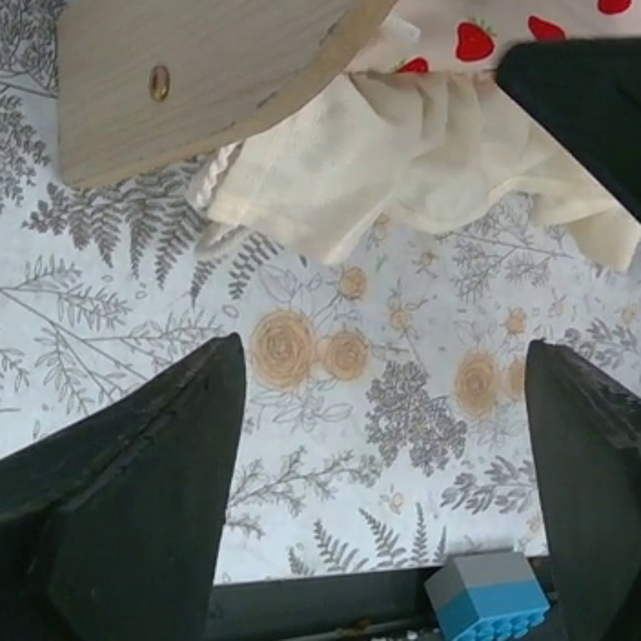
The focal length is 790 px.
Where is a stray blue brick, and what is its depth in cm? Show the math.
Pixel: (483, 589)
Edges: (472, 555), (503, 639)
Size in pixels = sqrt((503 - 472)^2 + (639 - 555)^2) = 90 px
True size ≈ 5.0 cm
Distance from the camera = focal length * true size / size in pixels = 790 * 5.0 / 90 = 43.9 cm
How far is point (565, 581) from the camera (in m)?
0.116
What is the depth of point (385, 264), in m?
0.448
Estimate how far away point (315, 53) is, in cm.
19.4
